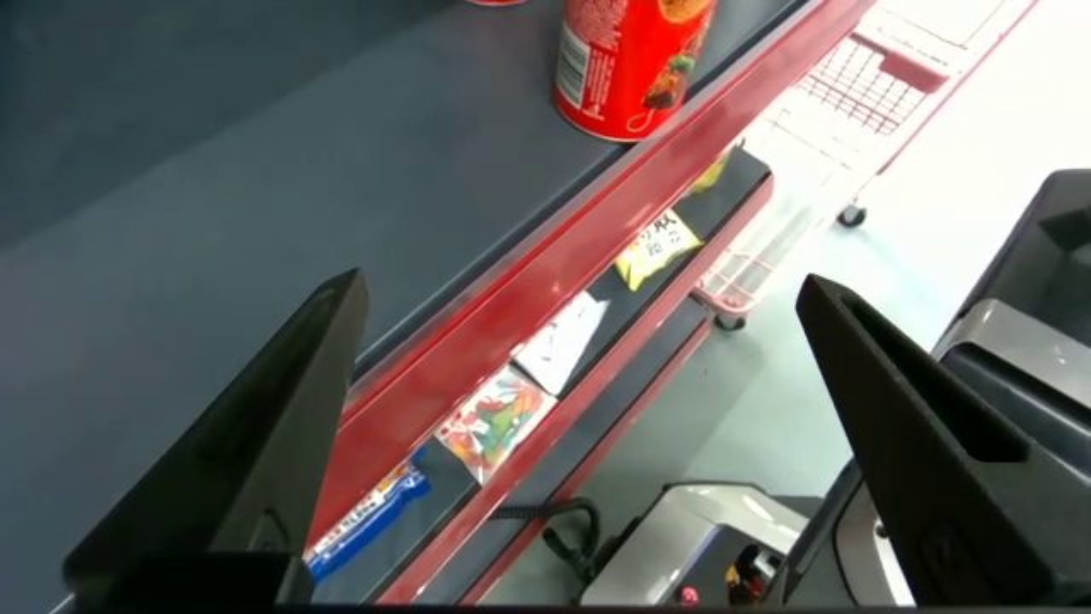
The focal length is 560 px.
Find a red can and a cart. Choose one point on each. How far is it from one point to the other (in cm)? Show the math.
Red can: pixel (631, 40), depth: about 23.3 cm
Cart: pixel (880, 62), depth: about 70.4 cm
Difference across the image: about 44.3 cm
Depth difference = 70.4 - 23.3 = 47.1 cm
Total distance = sqrt(difference across the image^2 + depth difference^2) = sqrt(44.3^2 + 47.1^2) = 64.7 cm
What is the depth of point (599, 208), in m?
0.26
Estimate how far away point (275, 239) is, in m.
0.23
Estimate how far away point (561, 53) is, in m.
0.26
